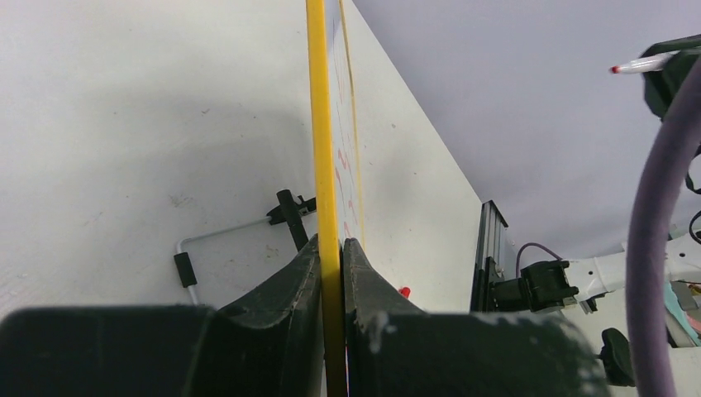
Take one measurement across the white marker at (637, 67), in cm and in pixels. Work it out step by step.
True span ≈ 3.2 cm
Opposite edges: (612, 73), (667, 60)
Span in the image = √((667 − 612)² + (73 − 60)²) = 57 px
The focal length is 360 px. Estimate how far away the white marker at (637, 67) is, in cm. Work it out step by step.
Distance = focal length × true span / span in the image = 360 × 3.2 / 57 = 20.2 cm
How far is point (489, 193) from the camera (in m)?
0.92
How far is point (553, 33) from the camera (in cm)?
69.1
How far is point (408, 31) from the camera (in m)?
0.78
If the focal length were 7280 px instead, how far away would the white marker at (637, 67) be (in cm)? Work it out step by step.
Distance = focal length × true span / span in the image = 7280 × 3.2 / 57 = 408.7 cm
